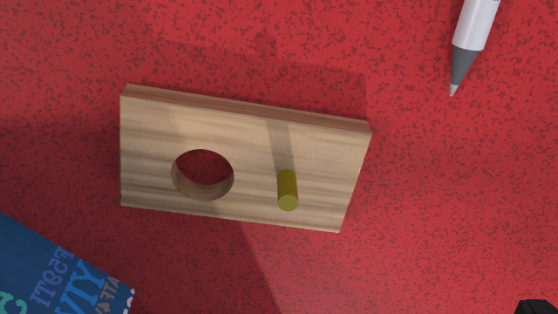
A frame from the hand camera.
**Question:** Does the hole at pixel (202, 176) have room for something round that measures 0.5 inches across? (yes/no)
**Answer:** Yes

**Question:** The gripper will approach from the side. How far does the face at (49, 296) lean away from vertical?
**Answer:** Approx. 0 degrees

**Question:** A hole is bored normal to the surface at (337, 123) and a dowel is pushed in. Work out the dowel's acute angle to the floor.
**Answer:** Approx. 0 degrees

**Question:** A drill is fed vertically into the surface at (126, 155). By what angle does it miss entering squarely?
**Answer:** Approx. 0 degrees

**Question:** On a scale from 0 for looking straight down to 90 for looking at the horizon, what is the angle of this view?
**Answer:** Approx. 32 degrees

